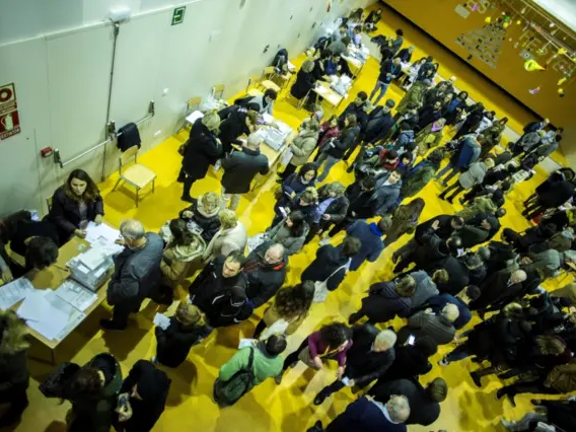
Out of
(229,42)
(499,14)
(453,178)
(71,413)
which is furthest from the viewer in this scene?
(499,14)

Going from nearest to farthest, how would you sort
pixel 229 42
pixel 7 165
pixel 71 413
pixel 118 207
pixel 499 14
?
pixel 71 413 < pixel 7 165 < pixel 118 207 < pixel 229 42 < pixel 499 14

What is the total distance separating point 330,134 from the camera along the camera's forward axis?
7523mm

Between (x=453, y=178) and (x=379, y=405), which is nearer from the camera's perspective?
(x=379, y=405)

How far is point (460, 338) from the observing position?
635 cm

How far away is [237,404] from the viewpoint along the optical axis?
4.75 m

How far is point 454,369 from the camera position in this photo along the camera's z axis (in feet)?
20.5

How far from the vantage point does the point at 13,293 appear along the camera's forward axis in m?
3.59

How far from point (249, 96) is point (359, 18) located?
8832 millimetres

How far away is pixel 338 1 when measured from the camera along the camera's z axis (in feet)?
40.9

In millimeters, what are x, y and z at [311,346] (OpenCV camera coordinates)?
(250, 1359, 4238)

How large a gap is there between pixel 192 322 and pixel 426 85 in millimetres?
9033

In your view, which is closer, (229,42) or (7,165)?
(7,165)

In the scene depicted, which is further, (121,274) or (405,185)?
(405,185)

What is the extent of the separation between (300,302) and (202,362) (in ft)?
5.50

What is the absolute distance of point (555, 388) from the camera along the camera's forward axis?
5669 mm

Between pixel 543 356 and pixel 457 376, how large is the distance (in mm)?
1267

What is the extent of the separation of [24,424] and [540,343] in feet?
19.7

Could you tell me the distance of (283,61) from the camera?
955 centimetres

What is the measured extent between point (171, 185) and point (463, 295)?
4.83 m

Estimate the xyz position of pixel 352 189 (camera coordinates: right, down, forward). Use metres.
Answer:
(1.07, -0.45, 6.75)

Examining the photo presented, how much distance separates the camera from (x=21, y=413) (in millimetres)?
3838

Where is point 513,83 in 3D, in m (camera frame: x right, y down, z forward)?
(8.84, -5.18, 15.74)
